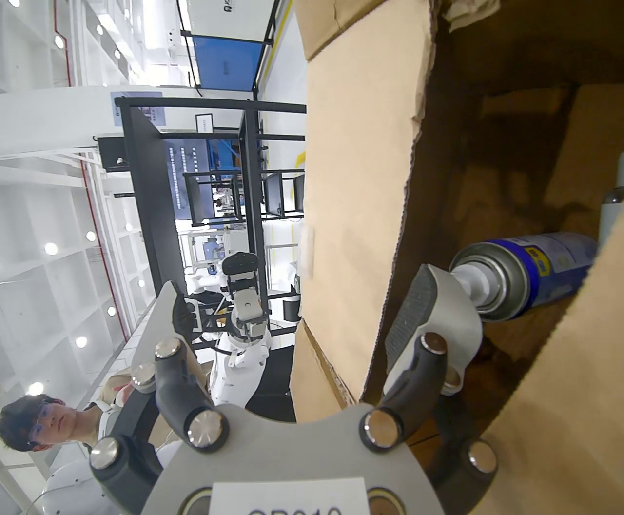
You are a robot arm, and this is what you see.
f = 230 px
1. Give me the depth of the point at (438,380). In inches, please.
The depth is 2.6 in.
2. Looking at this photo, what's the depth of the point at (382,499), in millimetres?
Roughly 46 mm from the viewpoint.
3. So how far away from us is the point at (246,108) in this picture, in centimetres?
Roughly 65.9 cm.
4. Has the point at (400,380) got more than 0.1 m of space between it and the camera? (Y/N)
N.
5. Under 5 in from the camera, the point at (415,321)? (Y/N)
Y.
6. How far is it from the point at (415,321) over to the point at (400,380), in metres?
Straight line: 0.023 m.
